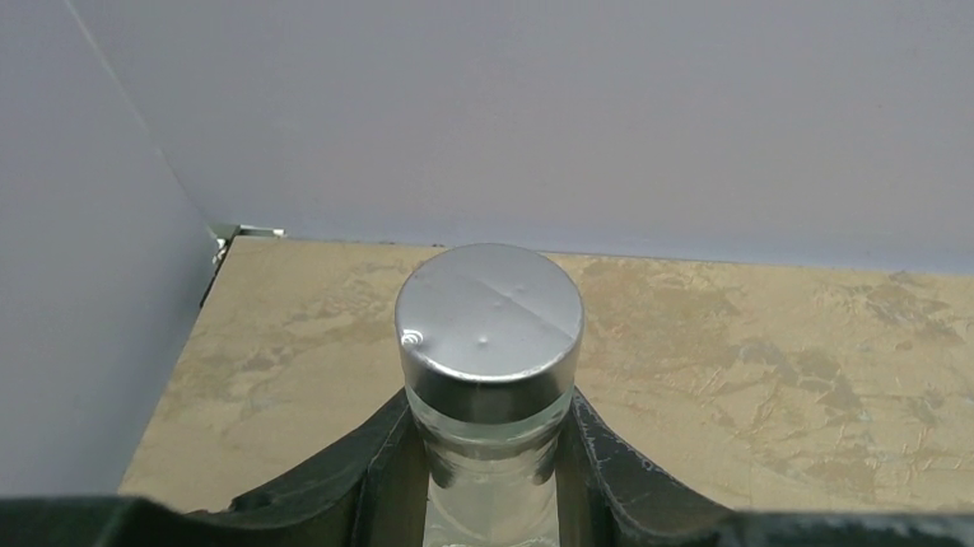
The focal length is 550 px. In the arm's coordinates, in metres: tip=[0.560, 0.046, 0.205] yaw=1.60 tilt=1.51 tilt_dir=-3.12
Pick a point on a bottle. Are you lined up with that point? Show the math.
Bottle: pixel (488, 300)
Spot straight below the gripper: (496, 394)
Error right in the picture ≈ 0.000 m
Error up in the picture ≈ -0.012 m (measured parallel to the ground, though from here the point appears above the landing spot)
Picture right, in the arm's axes = (cos(yaw), sin(yaw)) = (cos(1.60), sin(1.60)) = (-0.029, 1.000)
Picture up, in the arm's axes = (-sin(yaw), cos(yaw)) = (-1.000, -0.029)
Move = error right × picture right + error up × picture up = 0.000 × (-0.029, 1.000) + (-0.012) × (-1.000, -0.029) = (0.012, 0.000) m
Goal = tip + move = (0.560, 0.046) + (0.012, 0.000) = (0.572, 0.046) m
Distance to move = √(0.012² + 0.000²) = 0.012 m
Lined up (within 0.02 m)? 0.012 < 0.02, so yes
